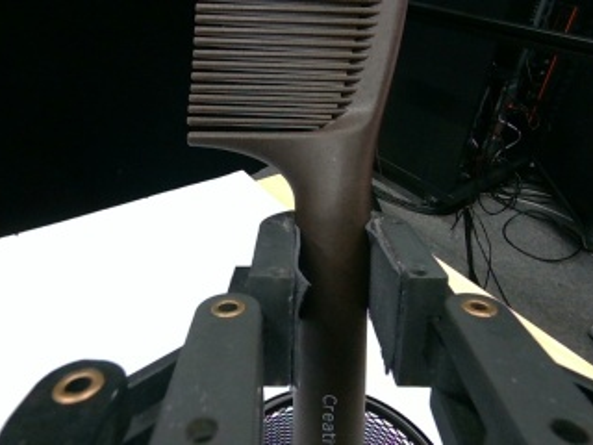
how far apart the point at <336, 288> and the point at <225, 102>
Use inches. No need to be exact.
2in
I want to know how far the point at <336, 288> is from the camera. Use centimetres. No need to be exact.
9cm
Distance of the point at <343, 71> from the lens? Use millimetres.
80mm
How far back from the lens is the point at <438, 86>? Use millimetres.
1421mm
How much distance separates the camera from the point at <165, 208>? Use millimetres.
427mm
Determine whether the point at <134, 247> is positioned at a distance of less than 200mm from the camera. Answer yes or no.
no
